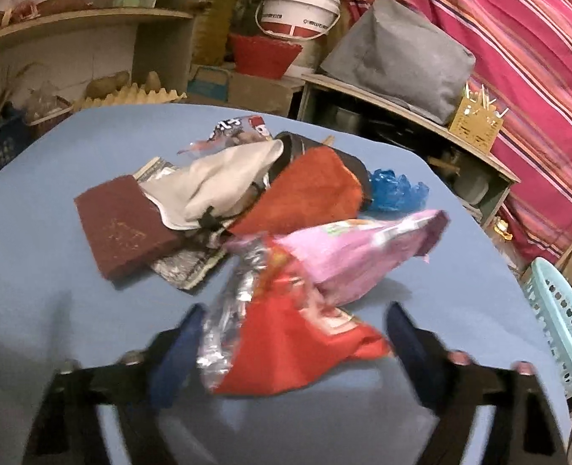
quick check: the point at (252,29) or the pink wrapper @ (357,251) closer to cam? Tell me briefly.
It's the pink wrapper @ (357,251).

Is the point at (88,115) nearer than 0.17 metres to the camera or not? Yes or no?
No

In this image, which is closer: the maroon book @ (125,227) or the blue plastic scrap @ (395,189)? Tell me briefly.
Looks like the maroon book.

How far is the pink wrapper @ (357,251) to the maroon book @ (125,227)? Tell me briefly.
I'd say 0.143 metres.

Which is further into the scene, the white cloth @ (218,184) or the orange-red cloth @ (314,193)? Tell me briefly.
The white cloth, it's more distant.

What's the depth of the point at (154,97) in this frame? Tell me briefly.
The camera is 0.607 metres from the point at (154,97).

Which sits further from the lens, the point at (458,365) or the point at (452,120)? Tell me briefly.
the point at (452,120)

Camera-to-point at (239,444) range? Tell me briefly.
Looks like 0.091 metres.

